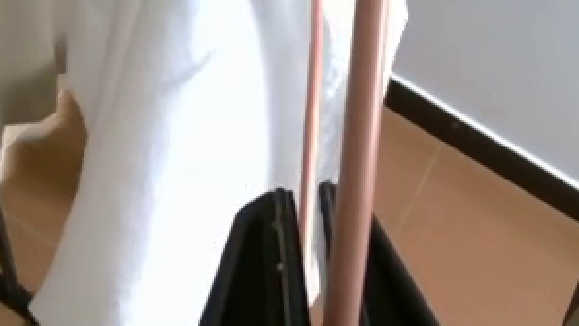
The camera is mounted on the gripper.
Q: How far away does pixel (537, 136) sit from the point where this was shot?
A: Around 1.58 m
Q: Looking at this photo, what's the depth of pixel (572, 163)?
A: Around 1.58 m
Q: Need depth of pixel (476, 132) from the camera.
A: Around 1.63 m
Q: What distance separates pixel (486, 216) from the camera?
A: Around 1.57 m
